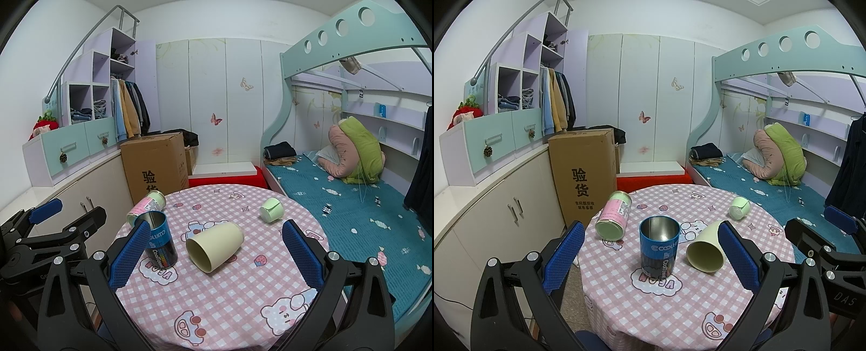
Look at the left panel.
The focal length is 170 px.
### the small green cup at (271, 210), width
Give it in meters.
My estimate is 0.07m.

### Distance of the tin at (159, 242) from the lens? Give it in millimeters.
Estimated at 271mm.

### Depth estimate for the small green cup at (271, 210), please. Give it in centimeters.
Around 40cm.

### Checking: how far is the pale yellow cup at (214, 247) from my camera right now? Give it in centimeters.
27cm, roughly.

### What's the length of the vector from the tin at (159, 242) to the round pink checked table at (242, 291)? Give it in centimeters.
Roughly 18cm.

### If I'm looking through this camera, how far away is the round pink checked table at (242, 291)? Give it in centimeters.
Roughly 24cm.

